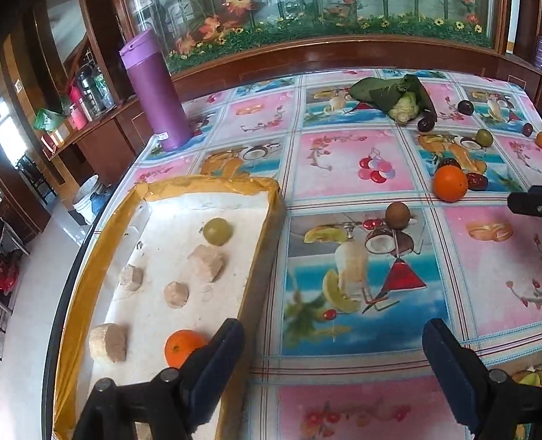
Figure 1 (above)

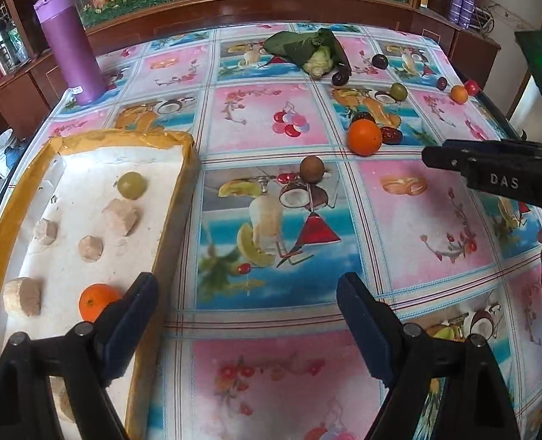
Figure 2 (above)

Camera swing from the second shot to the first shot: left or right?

left

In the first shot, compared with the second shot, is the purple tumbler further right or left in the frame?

right

